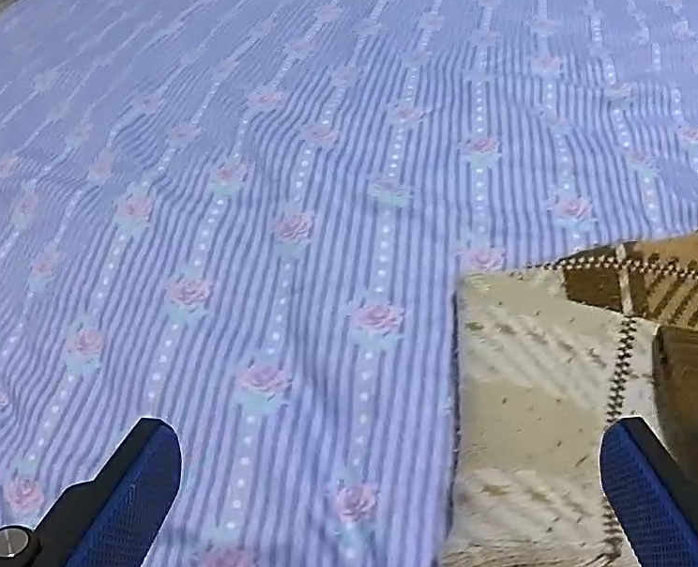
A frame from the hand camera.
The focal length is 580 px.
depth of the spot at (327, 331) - 10.7 inches.
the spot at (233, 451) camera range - 9.5 inches.
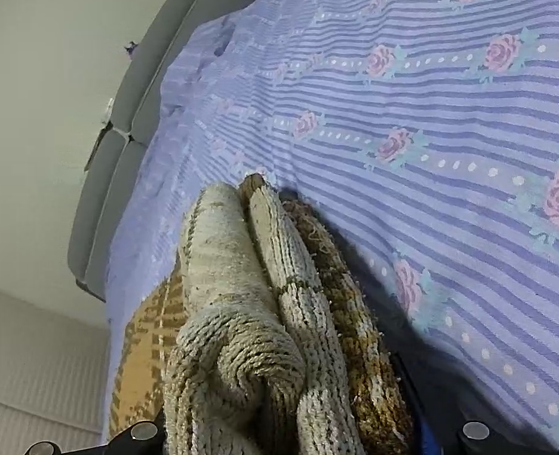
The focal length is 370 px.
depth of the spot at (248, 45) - 21.7 inches.
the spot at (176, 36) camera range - 61.4 inches.
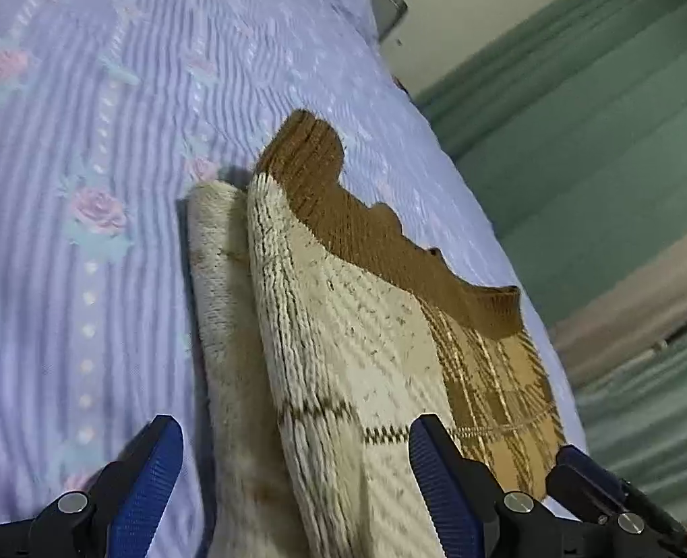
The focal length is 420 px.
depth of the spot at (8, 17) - 4.5 inches.
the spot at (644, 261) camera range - 51.4 inches.
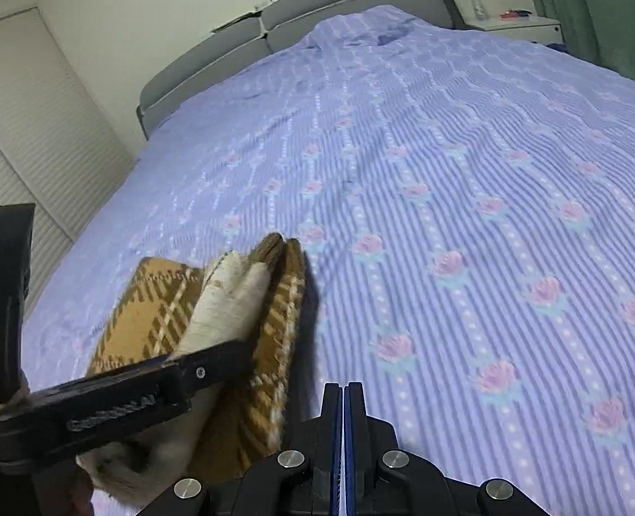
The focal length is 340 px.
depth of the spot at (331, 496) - 2.5 inches.
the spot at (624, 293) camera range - 5.2 inches.
